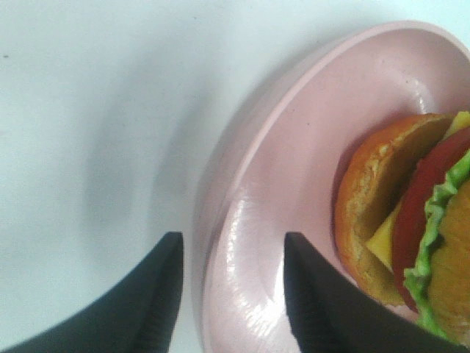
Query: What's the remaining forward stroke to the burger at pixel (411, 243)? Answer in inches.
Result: 1
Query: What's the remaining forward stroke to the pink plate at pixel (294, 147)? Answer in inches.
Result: 2
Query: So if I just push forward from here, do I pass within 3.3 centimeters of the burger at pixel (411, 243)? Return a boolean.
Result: false
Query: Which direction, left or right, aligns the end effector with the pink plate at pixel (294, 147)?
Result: right
